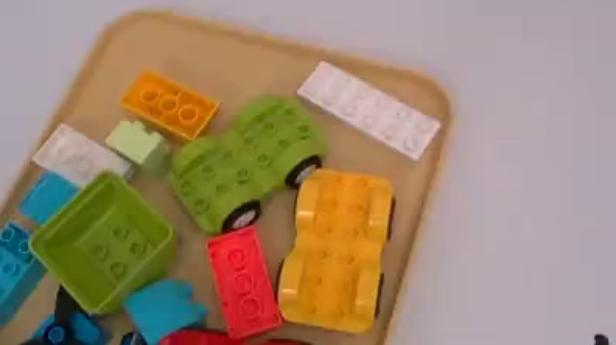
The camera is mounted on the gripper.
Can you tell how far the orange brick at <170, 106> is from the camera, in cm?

about 40.9 cm

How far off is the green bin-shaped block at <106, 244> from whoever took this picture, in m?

about 0.366 m

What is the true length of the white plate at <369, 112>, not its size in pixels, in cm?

about 9.5 cm

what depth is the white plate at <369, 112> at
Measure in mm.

about 407 mm

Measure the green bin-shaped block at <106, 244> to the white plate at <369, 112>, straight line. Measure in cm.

about 18.6 cm

